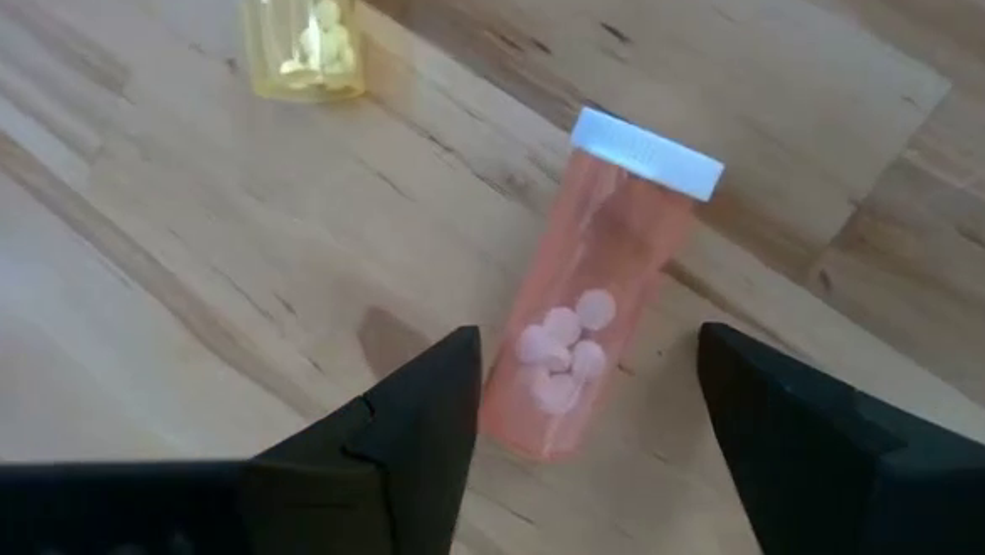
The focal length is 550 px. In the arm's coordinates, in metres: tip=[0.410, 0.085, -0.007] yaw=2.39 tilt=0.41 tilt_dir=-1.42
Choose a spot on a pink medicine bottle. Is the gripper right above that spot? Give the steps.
Pink medicine bottle: at (555, 360)
Spot straight below the gripper: (601, 344)
Offset right in the image ≈ -0.006 m
Offset up in the image ≈ -0.002 m
Image right, in the arm's axes = (cos(yaw), sin(yaw)) = (cos(2.39), sin(2.39)) = (-0.731, 0.683)
Image up, in the arm's axes = (-sin(yaw), cos(yaw)) = (-0.683, -0.731)
Move = offset right × image right + offset up × image up = -0.006 × (-0.731, 0.683) + (-0.002) × (-0.683, -0.731) = (0.006, -0.003) m
New position = tip + move = (0.410, 0.085) + (0.006, -0.003) = (0.416, 0.082) m
Distance to move = √(0.006² + (-0.003)²) = 0.007 m
Lined up (within 0.02 m)? 0.007 < 0.02, so yes
